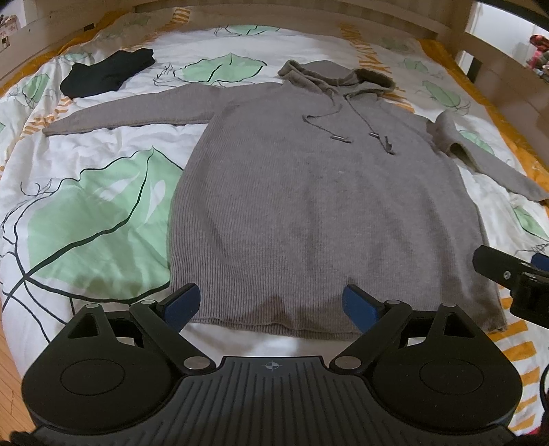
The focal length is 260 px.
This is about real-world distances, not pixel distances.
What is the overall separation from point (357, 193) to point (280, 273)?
0.153 metres

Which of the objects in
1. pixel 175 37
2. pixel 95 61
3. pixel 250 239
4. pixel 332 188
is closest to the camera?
pixel 250 239

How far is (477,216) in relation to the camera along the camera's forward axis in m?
0.299

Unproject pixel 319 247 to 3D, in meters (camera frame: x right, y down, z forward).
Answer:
(0.052, 0.020, 0.267)

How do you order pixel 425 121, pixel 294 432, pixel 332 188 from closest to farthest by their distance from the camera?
pixel 294 432 < pixel 332 188 < pixel 425 121

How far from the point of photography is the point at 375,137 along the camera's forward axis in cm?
39.8

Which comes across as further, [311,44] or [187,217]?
[311,44]

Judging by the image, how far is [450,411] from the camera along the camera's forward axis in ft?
0.113

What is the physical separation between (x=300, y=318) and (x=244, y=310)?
0.171 ft

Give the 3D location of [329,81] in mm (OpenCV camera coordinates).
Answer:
(136, -340, 506)

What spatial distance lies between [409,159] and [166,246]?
15.32 inches

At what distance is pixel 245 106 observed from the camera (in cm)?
42.1

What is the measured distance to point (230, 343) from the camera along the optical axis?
208 mm

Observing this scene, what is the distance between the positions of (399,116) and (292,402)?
0.580 meters

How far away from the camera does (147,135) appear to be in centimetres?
38.2

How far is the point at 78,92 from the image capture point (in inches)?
19.04

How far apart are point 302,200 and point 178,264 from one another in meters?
0.161

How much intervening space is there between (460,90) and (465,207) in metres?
0.670

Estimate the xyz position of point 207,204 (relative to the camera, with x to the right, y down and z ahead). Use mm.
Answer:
(-72, -27, 285)

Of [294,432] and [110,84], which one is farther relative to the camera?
[110,84]

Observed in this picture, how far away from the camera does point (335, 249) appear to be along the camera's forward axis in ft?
0.875

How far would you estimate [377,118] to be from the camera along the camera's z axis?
0.444 meters

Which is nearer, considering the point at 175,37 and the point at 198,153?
the point at 198,153
